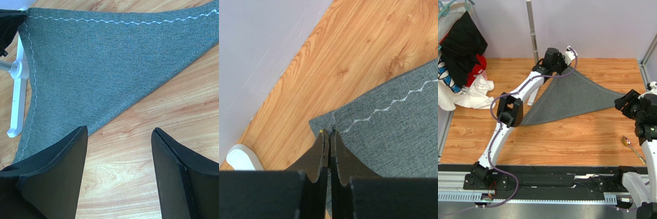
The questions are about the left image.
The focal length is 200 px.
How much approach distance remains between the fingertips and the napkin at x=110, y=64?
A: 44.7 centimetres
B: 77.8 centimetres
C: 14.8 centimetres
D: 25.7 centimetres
D: 25.7 centimetres
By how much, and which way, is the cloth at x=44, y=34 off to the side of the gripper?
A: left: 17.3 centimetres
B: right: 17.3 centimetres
A: left: 17.3 centimetres
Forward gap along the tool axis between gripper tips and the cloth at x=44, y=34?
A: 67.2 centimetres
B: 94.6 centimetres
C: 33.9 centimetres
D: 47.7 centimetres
C: 33.9 centimetres
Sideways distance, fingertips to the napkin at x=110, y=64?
Left: 1.9 centimetres.
